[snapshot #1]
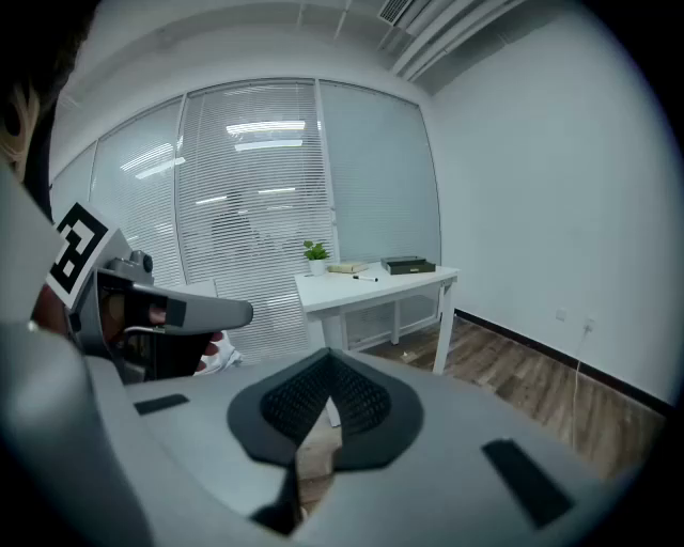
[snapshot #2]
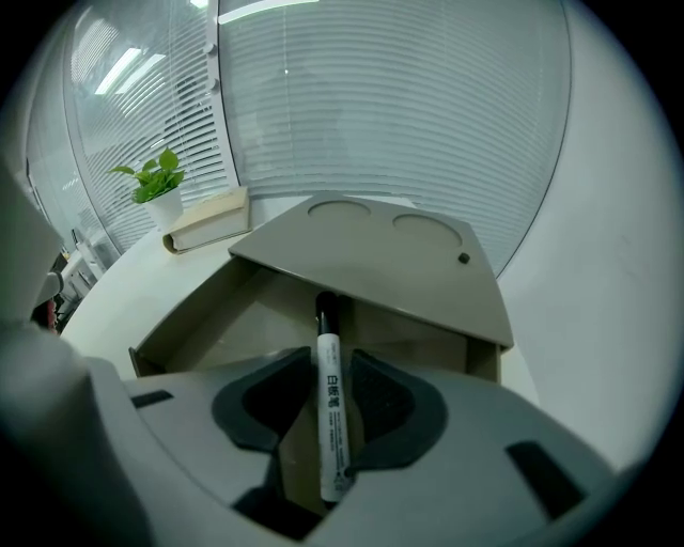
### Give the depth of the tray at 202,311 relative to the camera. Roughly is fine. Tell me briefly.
I'd say 5 inches.

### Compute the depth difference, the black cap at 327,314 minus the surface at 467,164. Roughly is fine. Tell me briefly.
Depth difference is -8 inches.

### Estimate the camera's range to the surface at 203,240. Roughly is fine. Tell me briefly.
Its depth is about 9 inches.

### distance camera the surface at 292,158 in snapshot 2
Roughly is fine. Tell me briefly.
Around 14 inches.

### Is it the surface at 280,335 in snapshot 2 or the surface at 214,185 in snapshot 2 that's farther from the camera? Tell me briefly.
The surface at 214,185 in snapshot 2, I'd say.

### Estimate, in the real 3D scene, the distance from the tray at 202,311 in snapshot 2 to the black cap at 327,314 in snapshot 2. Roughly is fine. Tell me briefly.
Looks like 5 inches.

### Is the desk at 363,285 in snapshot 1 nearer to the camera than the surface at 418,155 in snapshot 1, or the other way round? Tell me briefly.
the desk at 363,285 in snapshot 1

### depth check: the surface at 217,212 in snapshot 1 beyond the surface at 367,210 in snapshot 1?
No

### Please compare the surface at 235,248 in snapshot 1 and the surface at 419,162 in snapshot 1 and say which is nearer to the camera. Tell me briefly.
Looks like the surface at 235,248 in snapshot 1.

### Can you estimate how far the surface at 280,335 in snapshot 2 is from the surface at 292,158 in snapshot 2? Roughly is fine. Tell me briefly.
It's about 17 inches.

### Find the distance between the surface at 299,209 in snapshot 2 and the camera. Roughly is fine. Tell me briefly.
I'd say 8 inches.

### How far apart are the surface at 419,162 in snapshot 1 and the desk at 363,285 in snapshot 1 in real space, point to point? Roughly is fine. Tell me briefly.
Best guess: 55 inches.

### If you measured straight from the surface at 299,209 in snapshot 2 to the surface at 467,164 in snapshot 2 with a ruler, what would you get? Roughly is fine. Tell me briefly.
Approximately 19 inches.

